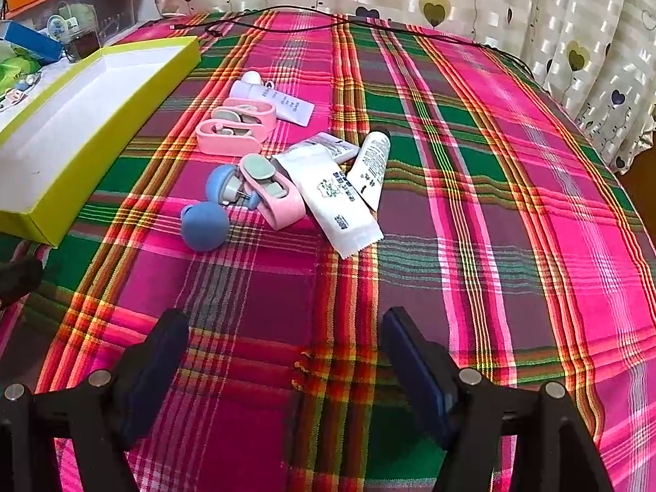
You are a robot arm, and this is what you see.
- the blue ball seen at column 205, row 224 width (real): 25 millimetres
- the white packet seen at column 333, row 201 depth: 168 millimetres
- the blue ball seen at column 205, row 224 camera range: 156 millimetres
- measured distance the blue ball seen at column 205, row 224 to the plaid cloth seen at column 517, row 253: 185 millimetres
